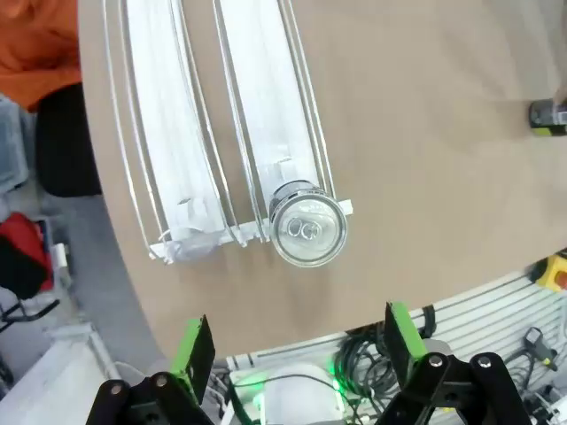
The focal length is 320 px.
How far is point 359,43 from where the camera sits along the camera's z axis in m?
0.331

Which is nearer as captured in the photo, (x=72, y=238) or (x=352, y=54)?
(x=352, y=54)

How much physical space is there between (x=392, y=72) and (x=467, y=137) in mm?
132

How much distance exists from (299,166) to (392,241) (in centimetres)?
15.1

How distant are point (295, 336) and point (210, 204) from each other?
0.205m

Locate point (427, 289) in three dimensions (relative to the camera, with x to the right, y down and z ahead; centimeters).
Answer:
(19.0, 8.4, 40.9)

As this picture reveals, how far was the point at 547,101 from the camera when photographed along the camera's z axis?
0.319m

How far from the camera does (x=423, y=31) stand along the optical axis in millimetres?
330

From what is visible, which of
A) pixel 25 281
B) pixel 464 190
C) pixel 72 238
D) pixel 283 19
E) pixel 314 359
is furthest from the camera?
pixel 72 238

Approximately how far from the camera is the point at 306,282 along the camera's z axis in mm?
393

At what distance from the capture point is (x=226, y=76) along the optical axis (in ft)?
1.077

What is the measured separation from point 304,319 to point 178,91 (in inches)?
12.57

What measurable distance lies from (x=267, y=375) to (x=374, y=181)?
15.94 inches

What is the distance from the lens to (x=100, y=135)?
13.10 inches

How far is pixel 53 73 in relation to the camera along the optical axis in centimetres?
65.0

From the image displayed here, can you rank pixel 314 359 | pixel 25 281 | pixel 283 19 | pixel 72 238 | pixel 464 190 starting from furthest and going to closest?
pixel 72 238 → pixel 25 281 → pixel 314 359 → pixel 464 190 → pixel 283 19

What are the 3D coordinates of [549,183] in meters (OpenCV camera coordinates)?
(0.415, -0.072, 0.388)

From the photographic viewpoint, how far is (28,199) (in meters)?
1.178

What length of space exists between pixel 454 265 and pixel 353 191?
18.5 cm

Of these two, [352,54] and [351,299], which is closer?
[352,54]

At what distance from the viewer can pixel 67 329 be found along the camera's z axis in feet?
4.350

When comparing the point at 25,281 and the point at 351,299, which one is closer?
the point at 351,299

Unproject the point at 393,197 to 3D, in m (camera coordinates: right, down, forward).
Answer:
(0.127, -0.038, 0.376)
